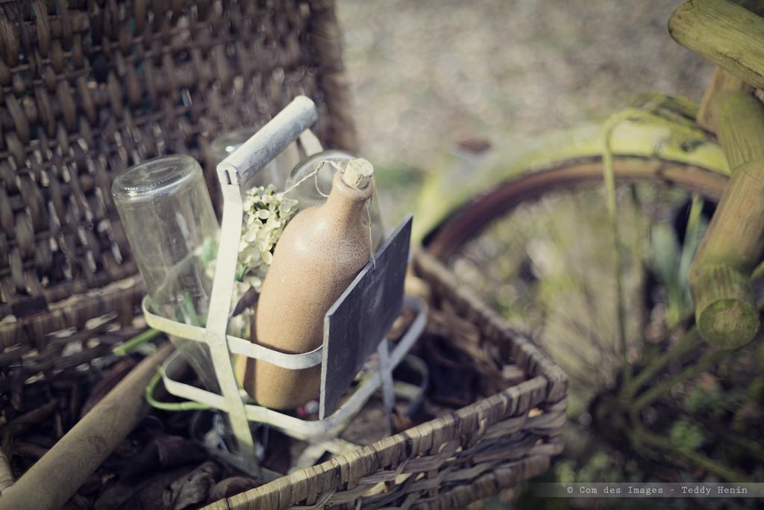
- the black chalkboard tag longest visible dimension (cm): 18.2
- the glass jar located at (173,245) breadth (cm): 7.6
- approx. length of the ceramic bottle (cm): 20.7
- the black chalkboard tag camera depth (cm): 69.9
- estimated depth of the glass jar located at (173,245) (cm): 74.6
